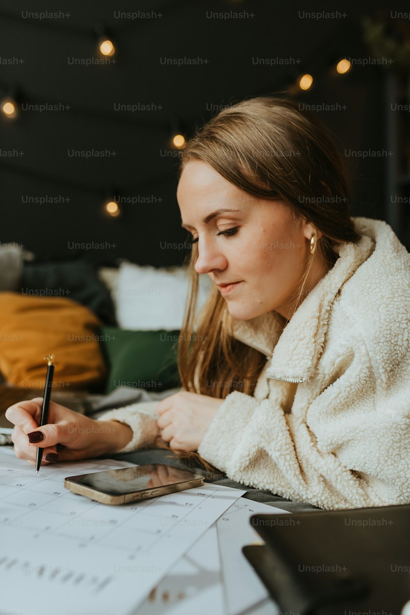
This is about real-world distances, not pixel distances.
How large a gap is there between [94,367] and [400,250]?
929 mm

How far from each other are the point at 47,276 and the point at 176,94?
1.03 meters

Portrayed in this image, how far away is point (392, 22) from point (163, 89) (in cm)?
113

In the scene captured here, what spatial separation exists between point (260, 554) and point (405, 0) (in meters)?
2.65

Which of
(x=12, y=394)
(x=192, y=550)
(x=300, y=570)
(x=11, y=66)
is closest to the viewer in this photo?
(x=300, y=570)

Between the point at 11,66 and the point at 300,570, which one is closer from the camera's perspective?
the point at 300,570

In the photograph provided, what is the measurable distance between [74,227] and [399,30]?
177 centimetres

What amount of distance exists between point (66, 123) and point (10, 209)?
18.0 inches

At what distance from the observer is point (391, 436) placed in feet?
2.31

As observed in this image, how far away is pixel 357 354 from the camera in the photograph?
750mm

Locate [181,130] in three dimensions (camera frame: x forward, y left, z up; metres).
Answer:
(2.10, 0.11, 0.80)

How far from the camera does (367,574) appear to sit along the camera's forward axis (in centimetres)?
42

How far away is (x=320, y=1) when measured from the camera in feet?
7.18

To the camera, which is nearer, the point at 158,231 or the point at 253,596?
the point at 253,596

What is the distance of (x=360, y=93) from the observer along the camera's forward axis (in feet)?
7.52

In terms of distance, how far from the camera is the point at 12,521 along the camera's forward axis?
22.1 inches

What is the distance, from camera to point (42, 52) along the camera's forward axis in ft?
6.62

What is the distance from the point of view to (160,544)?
517mm

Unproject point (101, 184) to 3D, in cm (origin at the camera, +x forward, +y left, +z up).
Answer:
(214, 48, 57)

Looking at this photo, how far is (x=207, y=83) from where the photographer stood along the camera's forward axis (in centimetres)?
214

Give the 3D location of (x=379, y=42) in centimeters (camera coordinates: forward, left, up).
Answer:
(213, -80, 121)

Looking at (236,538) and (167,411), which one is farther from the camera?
(167,411)

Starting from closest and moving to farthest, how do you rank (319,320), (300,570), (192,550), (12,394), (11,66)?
(300,570) → (192,550) → (319,320) → (12,394) → (11,66)
